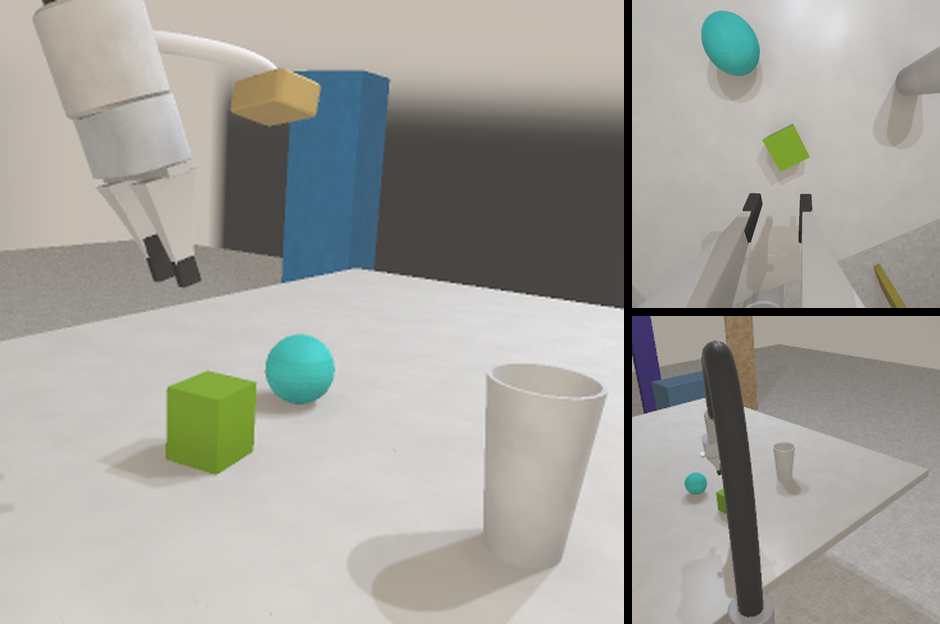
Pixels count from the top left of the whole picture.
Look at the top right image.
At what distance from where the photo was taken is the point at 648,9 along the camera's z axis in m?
0.23

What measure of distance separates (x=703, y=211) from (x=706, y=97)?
20.2 centimetres

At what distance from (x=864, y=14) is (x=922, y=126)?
0.704 ft

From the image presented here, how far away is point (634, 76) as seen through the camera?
246 millimetres

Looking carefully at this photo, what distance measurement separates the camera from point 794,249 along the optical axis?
1.013 feet

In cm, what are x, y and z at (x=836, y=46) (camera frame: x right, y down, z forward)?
(8.2, -17.1, 22.2)

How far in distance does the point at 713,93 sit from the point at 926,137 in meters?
0.39

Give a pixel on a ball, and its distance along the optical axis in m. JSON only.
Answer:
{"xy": [730, 43], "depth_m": 0.172}

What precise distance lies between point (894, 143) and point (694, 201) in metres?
0.38

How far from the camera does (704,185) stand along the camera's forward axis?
0.28 m

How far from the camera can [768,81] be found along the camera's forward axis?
0.24 meters

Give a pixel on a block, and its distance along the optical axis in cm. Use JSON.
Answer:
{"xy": [786, 148], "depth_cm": 20.2}

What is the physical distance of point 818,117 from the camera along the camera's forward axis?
247 mm

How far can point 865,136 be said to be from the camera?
0.25m

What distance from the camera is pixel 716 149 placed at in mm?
266

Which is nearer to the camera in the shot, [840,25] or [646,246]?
[840,25]

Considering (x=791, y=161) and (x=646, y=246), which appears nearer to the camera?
(x=791, y=161)

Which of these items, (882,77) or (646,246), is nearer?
(882,77)

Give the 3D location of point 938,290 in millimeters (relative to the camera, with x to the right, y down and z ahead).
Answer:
(1357, 1215, 1116)
